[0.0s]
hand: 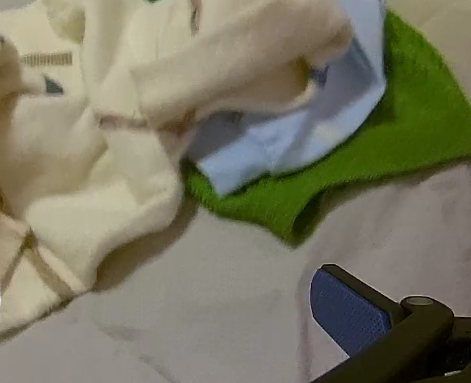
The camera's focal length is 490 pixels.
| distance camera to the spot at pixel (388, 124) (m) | 0.467 |
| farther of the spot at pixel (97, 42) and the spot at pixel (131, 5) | spot at pixel (131, 5) |
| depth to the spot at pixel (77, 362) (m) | 0.354 |
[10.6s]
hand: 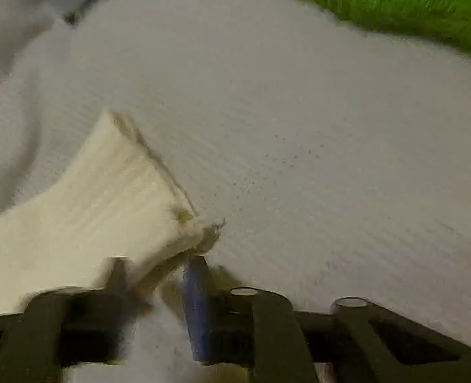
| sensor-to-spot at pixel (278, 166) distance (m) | 0.176 |
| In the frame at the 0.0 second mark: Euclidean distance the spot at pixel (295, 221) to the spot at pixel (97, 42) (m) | 0.265 |
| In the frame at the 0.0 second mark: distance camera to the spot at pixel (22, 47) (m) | 0.575 |
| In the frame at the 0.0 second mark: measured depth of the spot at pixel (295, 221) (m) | 0.397 |
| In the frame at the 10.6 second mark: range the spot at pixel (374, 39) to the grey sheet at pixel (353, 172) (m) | 0.051 |
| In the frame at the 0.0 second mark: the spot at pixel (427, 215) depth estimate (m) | 0.440 |
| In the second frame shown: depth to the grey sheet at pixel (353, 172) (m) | 0.165 |
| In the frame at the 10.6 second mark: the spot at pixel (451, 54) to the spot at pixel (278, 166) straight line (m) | 0.076 |
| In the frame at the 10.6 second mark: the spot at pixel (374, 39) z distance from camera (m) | 0.173 |
